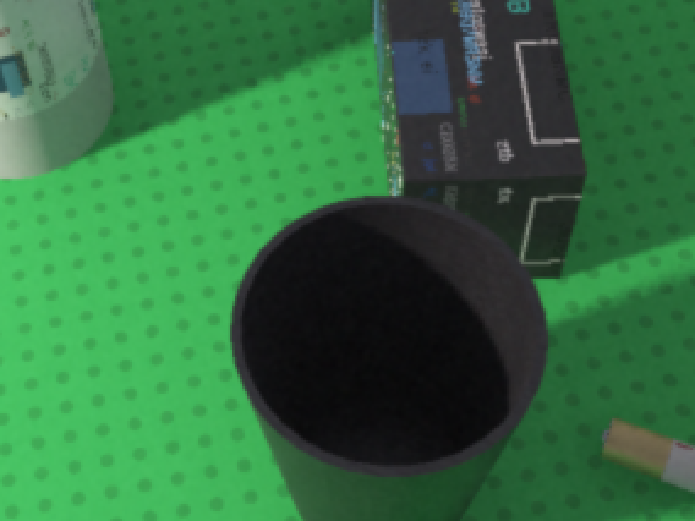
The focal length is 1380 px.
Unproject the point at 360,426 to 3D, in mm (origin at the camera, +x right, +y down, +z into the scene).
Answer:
(4, 58, 491)

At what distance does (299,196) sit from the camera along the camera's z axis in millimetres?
544

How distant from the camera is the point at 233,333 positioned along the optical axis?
0.389 m

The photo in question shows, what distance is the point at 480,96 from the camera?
1.577 ft

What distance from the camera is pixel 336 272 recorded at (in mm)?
434

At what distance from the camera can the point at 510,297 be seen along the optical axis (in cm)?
40.9

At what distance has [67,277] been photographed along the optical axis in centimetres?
52.5

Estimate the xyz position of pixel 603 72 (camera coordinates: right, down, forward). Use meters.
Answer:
(0.104, -0.078, 0.576)

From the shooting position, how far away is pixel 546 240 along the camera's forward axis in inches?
19.74

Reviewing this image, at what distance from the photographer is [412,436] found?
490mm

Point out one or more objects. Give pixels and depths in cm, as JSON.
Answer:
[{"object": "cup", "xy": [387, 368], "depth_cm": 48.1}, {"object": "box", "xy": [475, 62], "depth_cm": 48.8}, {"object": "battery", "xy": [681, 465], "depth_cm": 47.5}]
